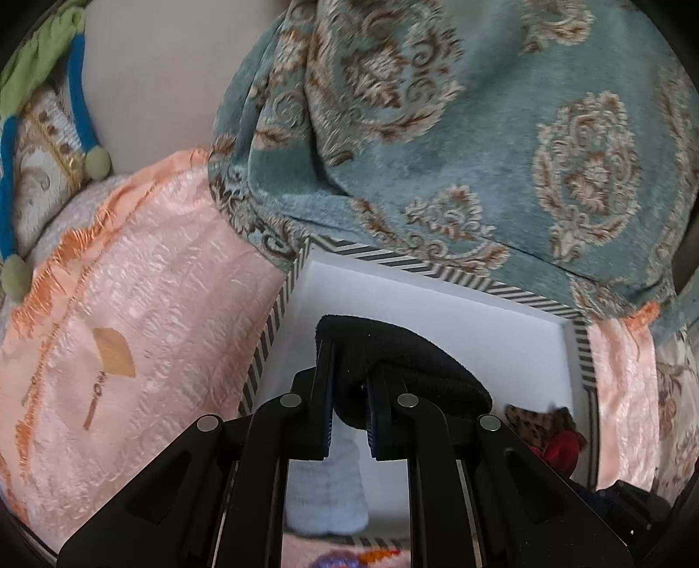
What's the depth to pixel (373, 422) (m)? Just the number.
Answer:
0.074
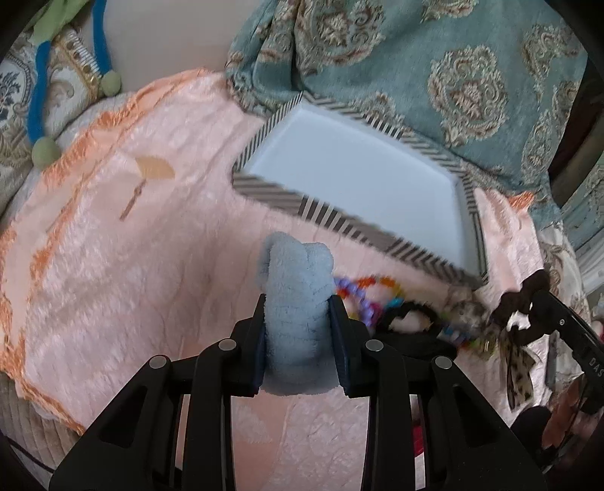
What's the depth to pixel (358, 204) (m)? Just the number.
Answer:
0.269
